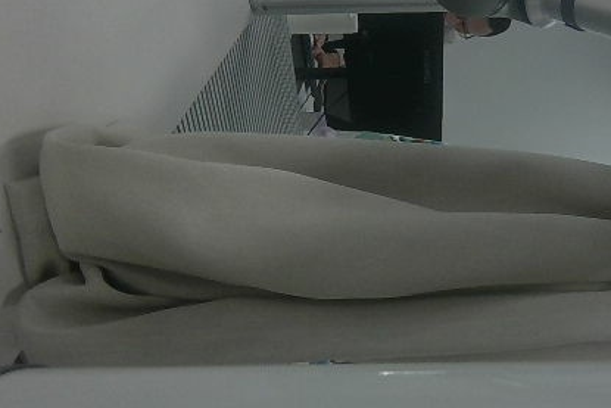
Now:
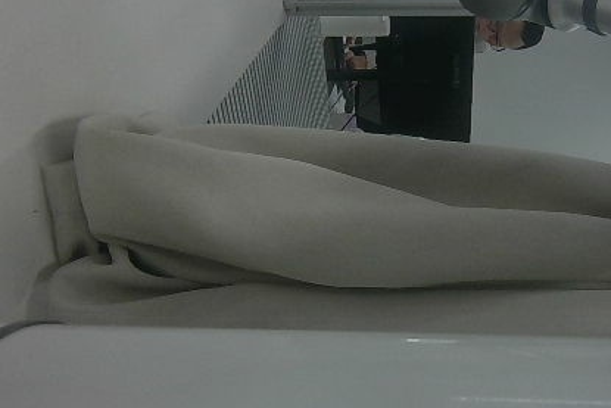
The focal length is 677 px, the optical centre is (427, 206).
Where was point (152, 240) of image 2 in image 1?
[127, 258]
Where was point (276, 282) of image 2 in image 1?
[259, 296]
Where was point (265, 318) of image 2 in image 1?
[250, 335]
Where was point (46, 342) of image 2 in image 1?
[26, 391]
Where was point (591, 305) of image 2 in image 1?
[584, 308]
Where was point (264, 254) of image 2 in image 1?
[246, 268]
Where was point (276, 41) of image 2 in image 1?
[244, 42]
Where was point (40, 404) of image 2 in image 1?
out of view
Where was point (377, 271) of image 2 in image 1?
[365, 282]
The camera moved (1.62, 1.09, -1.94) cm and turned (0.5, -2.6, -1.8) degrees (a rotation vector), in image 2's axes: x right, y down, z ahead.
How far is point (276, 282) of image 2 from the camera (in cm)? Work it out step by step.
Same point in image 1: (259, 296)
Lens distortion: small
Corrected for the turn = (259, 296) rotated by (-0.5, 2.6, 1.8) degrees = (288, 296)
Parallax in y = 296 - 282 = 14 px
Pixels from centre = 296 - 206 = 90 px
Depth = (focal length * move down - pixels from centre * move ahead) / parallax = (677 * 1.09 - 90 * (-1.94)) / 14 = (737.93 - (-174.6)) / 14 = 912.53 / 14 = 65.2 cm
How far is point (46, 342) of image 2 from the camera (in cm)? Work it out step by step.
Same point in image 1: (26, 391)
Lens distortion: small
Corrected for the turn = (26, 391) rotated by (-0.5, 2.6, 1.8) degrees = (60, 381)
Parallax in y = 381 - 342 = 39 px
Pixels from centre = 381 - 206 = 175 px
Depth = (focal length * move down - pixels from centre * move ahead) / parallax = (677 * 1.09 - 175 * (-1.94)) / 39 = (737.93 - (-339.5)) / 39 = 1077.43 / 39 = 27.6 cm
